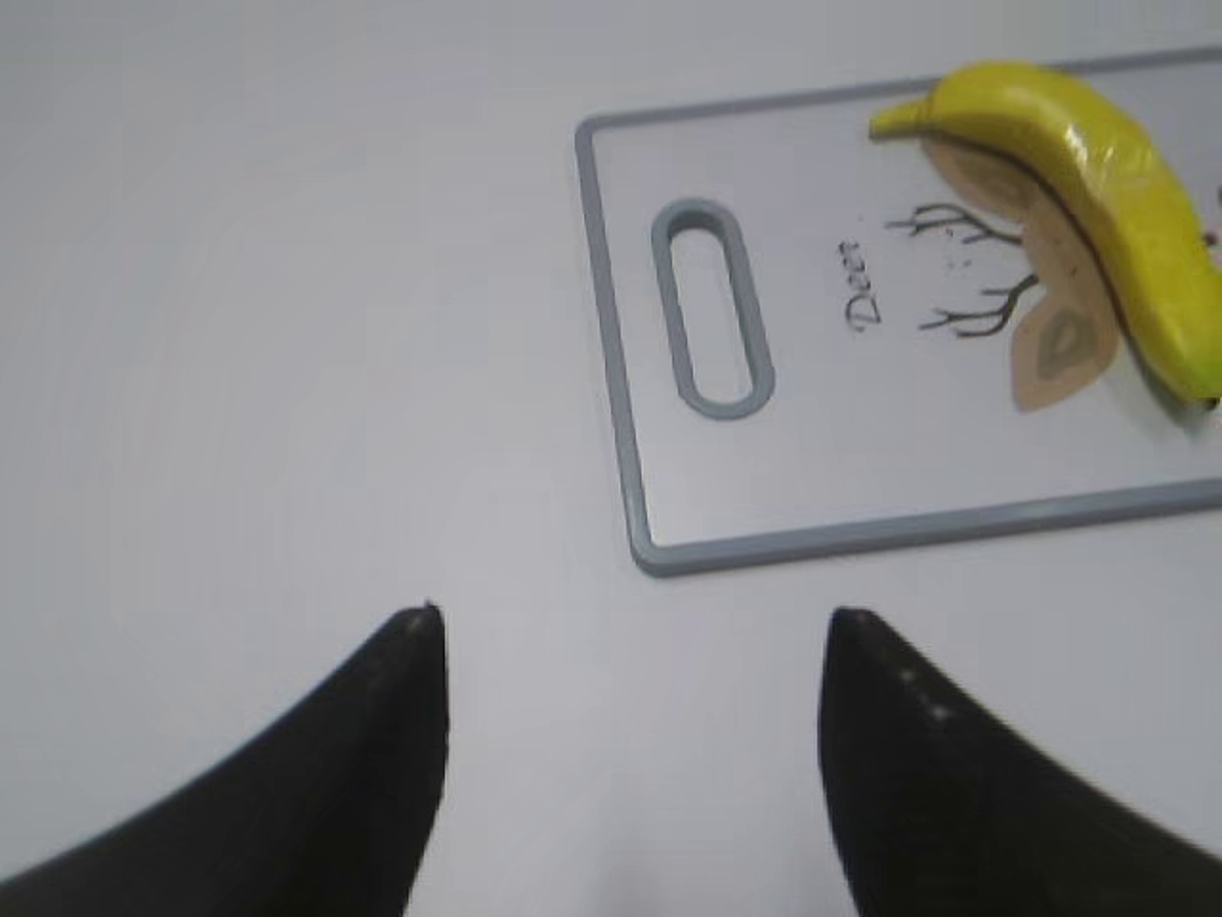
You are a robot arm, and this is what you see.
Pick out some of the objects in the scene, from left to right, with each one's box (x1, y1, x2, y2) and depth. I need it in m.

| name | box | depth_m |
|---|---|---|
| white cutting board | [579, 52, 1222, 575] | 0.372 |
| yellow banana | [871, 63, 1222, 401] | 0.372 |

